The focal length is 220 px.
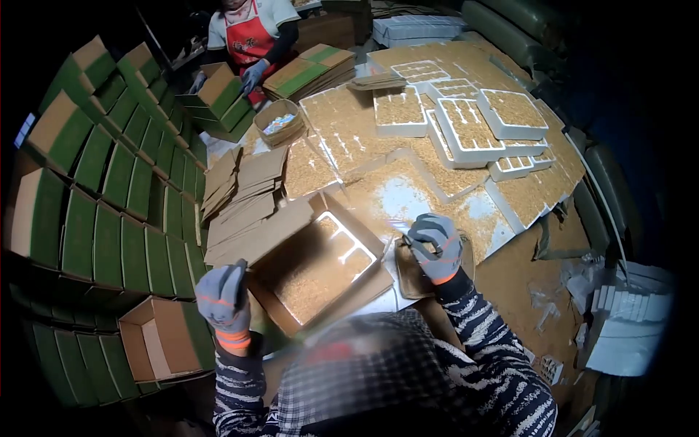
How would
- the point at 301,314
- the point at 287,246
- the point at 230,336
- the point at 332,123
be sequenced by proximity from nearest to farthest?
the point at 230,336, the point at 301,314, the point at 287,246, the point at 332,123

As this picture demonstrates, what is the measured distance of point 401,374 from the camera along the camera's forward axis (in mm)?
224

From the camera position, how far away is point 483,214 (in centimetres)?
71.0

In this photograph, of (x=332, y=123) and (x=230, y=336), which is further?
(x=332, y=123)

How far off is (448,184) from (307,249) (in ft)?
1.64

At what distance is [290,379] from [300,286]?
0.26 meters

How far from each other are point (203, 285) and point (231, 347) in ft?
0.39

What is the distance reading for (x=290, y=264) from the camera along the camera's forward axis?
1.753ft

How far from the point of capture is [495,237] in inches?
26.42

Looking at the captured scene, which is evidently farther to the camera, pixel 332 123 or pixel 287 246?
pixel 332 123

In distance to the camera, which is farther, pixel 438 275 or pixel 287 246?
pixel 287 246

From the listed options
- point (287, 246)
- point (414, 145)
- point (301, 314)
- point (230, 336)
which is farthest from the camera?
point (414, 145)

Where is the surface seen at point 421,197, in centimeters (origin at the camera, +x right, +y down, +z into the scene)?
(28.2, -5.1, 76.2)

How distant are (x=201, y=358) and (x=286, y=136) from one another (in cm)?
83.2

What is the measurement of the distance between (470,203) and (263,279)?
73.6cm

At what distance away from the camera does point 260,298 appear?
0.51m

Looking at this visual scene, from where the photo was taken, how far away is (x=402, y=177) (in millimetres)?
806

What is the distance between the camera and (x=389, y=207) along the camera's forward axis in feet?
2.54

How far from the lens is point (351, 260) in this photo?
1.709 ft

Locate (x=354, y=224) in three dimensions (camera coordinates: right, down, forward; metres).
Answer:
(0.030, 0.031, 0.562)

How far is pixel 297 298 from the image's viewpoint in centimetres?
49.7

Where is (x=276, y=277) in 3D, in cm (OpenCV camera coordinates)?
(-16.4, 16.4, 52.5)

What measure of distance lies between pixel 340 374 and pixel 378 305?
1.269 feet
